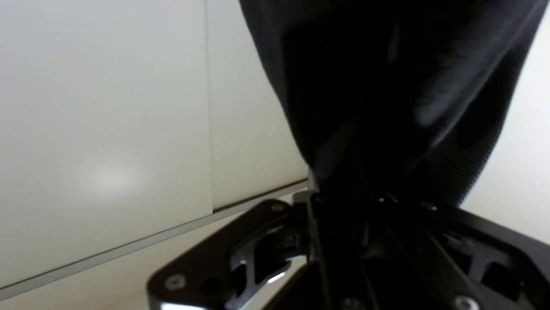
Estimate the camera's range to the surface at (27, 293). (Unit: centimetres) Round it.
157 cm
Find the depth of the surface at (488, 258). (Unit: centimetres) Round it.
10 cm
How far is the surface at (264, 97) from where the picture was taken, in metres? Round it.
2.23 m
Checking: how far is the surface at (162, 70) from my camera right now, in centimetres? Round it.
174 cm
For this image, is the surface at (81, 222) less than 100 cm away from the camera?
no
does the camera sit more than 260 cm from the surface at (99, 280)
no
